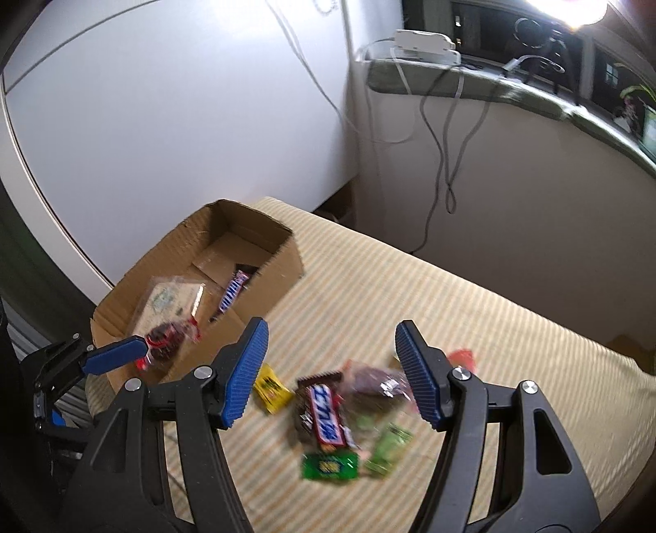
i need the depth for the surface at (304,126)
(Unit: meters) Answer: Roughly 0.456 m.
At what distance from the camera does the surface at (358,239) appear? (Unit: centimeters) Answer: It's roughly 32.6 cm from the lens.
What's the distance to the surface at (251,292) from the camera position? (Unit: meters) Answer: 0.226 m.
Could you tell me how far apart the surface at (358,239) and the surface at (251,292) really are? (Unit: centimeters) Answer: Somewhere around 15.8 cm.
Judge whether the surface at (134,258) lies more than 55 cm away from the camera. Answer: No
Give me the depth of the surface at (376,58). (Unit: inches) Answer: Maybe 16.7 in.
